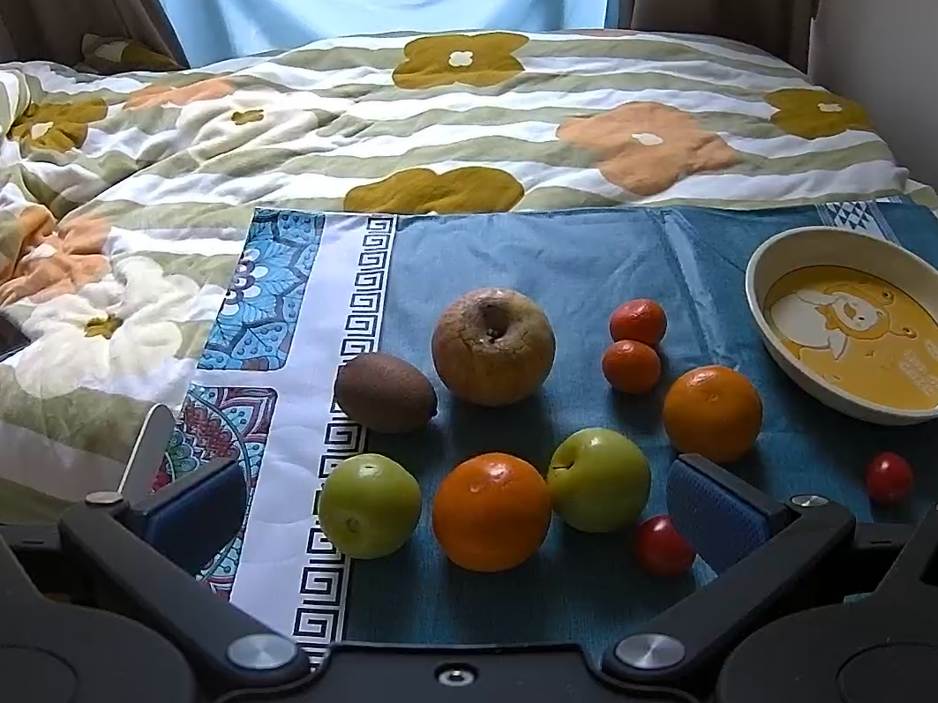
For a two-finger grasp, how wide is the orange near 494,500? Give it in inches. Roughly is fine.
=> 2 inches
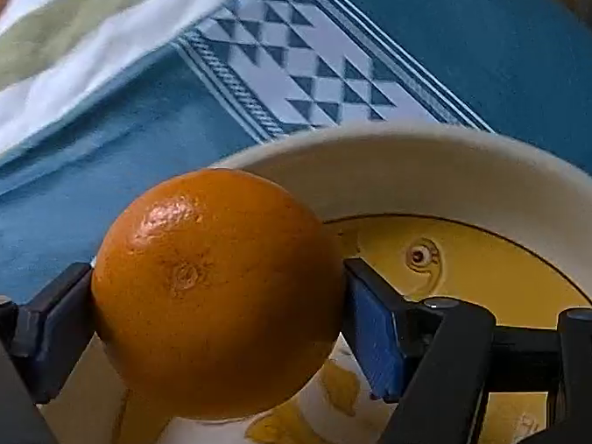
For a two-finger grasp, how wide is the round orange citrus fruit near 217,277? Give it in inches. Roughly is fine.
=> 2 inches
